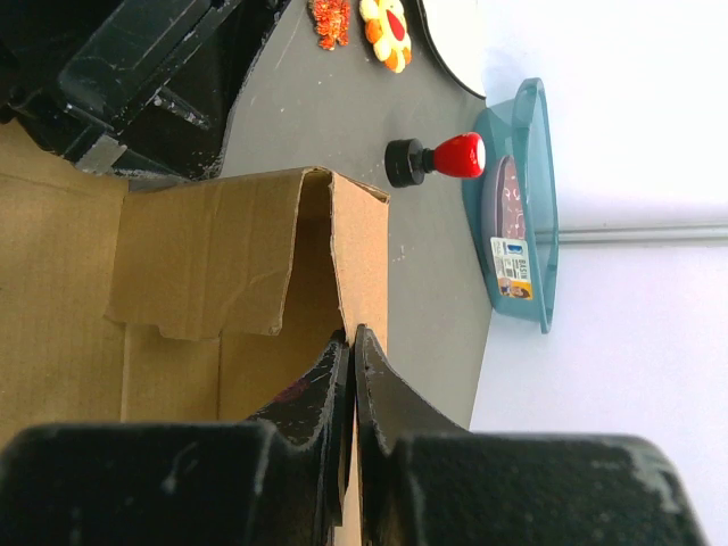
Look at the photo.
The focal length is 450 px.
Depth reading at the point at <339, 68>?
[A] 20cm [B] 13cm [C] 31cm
C
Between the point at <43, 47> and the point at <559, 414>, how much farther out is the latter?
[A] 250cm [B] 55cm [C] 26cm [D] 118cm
B
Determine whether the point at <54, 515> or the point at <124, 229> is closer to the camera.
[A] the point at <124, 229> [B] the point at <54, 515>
B
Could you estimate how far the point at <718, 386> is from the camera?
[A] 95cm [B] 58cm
B
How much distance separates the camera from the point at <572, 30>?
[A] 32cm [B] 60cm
B
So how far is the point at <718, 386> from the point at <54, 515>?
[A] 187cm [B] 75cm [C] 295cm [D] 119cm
B
